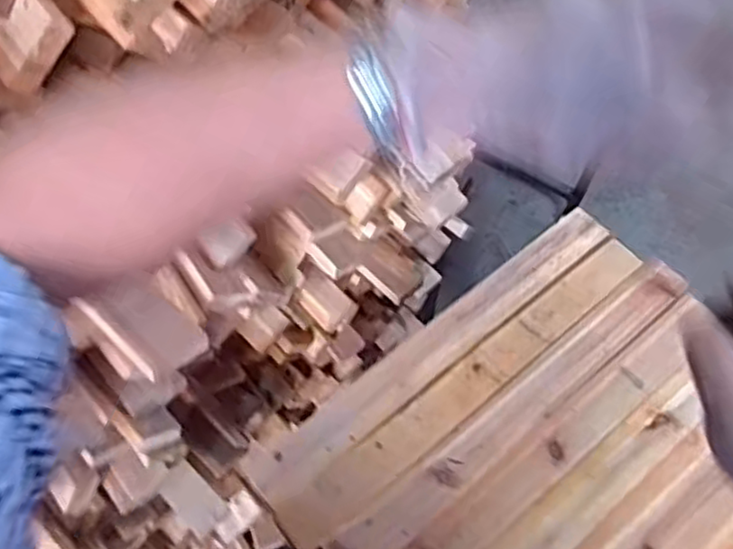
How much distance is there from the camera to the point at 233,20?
16.07 inches

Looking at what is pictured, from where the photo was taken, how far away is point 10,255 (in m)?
0.252

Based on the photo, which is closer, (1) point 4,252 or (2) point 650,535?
(1) point 4,252

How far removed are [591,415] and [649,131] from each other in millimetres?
1844

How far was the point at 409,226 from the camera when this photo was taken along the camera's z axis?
1.013 metres

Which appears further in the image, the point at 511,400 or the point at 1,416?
the point at 511,400

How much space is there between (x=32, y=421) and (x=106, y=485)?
0.651 meters

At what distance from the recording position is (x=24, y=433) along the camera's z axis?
25.0 cm

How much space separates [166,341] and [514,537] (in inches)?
14.67

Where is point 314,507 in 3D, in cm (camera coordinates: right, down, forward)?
(-5.0, 22.5, 67.4)

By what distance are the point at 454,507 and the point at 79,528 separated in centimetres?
48.8

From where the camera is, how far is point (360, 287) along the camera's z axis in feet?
3.566

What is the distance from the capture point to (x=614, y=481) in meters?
0.687

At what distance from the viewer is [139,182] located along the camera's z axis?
0.874ft

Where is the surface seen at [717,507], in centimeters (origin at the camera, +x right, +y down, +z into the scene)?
(33.7, 22.4, 67.3)

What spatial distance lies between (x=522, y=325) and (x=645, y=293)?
15.0 cm

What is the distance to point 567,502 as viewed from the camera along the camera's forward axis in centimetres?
67.7

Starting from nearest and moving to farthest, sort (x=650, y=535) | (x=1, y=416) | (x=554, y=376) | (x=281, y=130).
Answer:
(x=1, y=416)
(x=281, y=130)
(x=650, y=535)
(x=554, y=376)

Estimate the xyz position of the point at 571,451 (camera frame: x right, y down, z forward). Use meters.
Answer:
(0.205, 0.176, 0.699)

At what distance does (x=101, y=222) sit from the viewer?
26.3 centimetres

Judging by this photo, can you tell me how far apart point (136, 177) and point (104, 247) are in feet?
0.098

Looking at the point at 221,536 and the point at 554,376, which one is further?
the point at 221,536

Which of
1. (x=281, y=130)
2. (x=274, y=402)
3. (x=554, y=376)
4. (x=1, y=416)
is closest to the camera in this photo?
(x=1, y=416)
